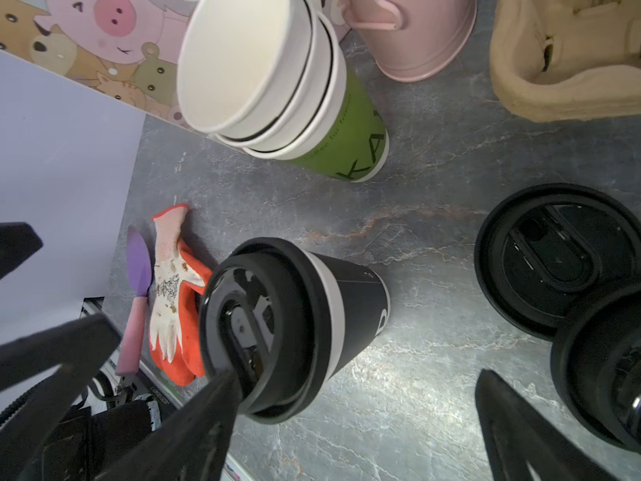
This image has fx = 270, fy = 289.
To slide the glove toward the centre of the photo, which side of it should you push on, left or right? left
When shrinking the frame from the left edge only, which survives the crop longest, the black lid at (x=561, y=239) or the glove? the black lid
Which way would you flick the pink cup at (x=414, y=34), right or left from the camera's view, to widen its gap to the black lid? left
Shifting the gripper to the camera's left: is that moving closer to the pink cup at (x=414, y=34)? no
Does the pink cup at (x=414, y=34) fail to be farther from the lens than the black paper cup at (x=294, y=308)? no
